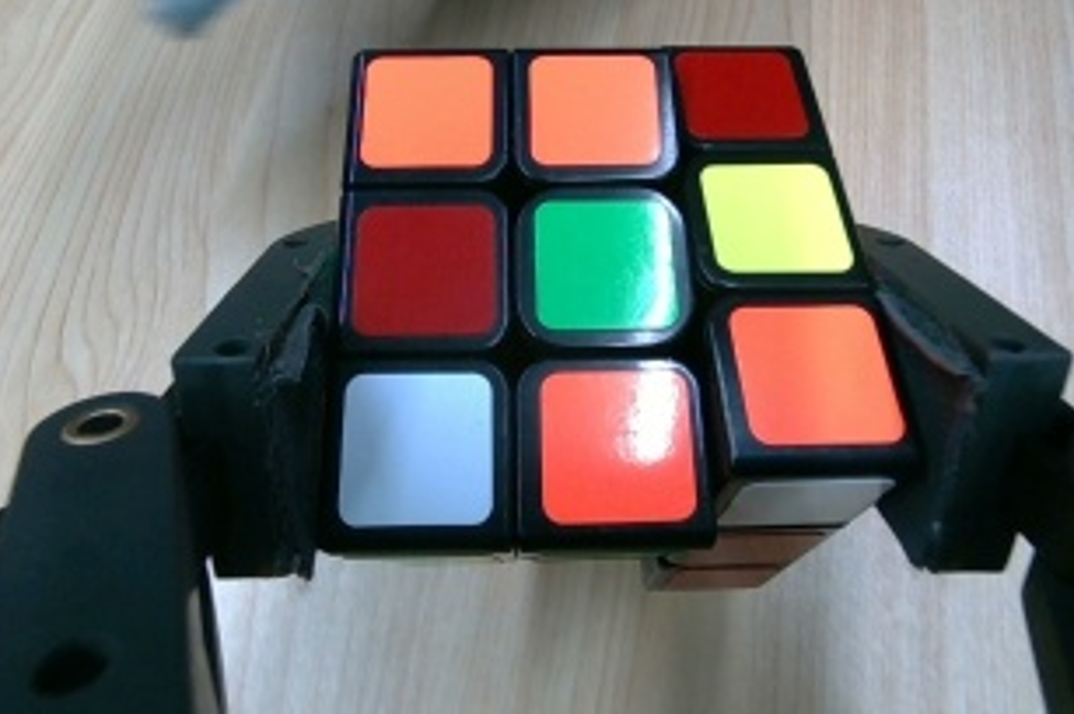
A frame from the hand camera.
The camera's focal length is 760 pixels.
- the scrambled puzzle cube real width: 60 mm
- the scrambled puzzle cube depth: 86 mm
